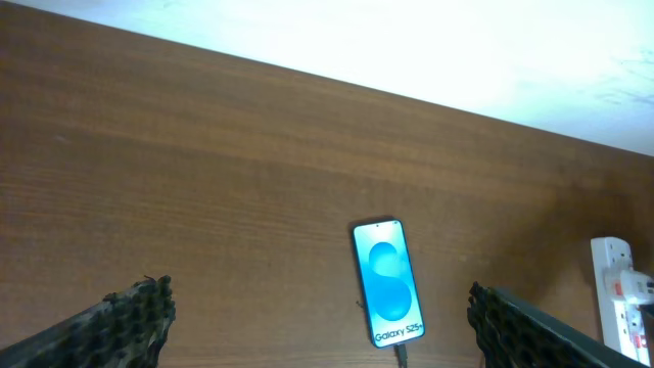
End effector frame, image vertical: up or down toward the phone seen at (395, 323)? down
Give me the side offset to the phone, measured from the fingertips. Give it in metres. right by 0.089
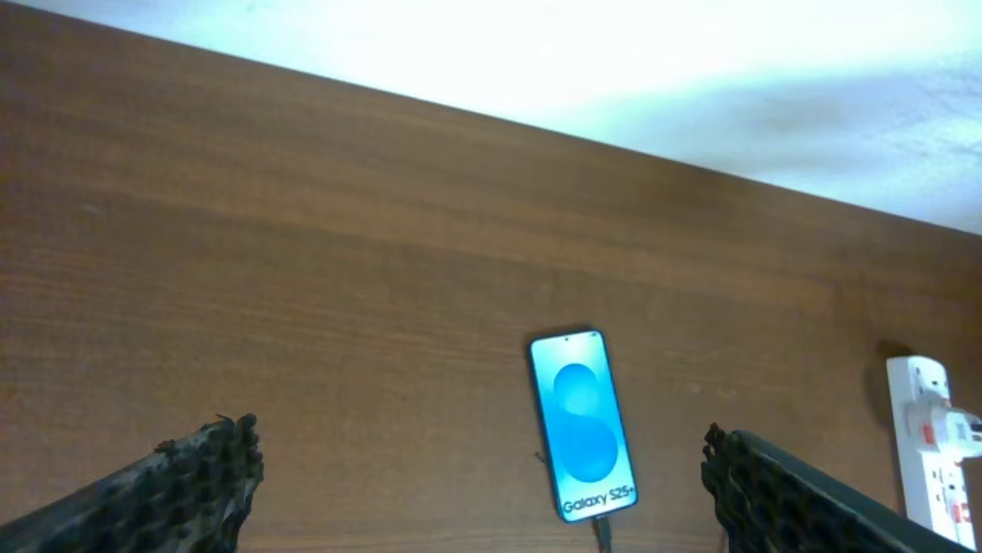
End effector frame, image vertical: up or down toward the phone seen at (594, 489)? down
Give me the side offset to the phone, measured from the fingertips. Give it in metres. right by 0.089
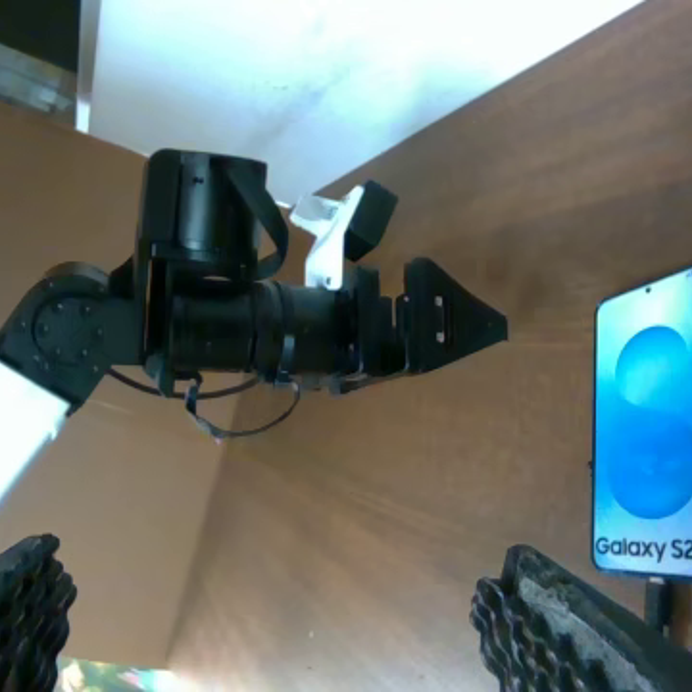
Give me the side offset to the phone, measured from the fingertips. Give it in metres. right by 0.190
